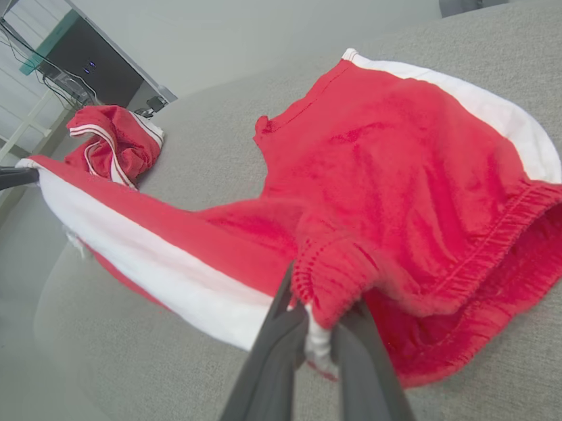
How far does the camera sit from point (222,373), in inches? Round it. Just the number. 10
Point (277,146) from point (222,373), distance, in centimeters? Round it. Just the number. 21
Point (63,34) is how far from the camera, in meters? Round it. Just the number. 1.77
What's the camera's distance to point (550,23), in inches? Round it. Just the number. 10
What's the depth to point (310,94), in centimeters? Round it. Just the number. 37
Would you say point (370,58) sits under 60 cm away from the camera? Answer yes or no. yes
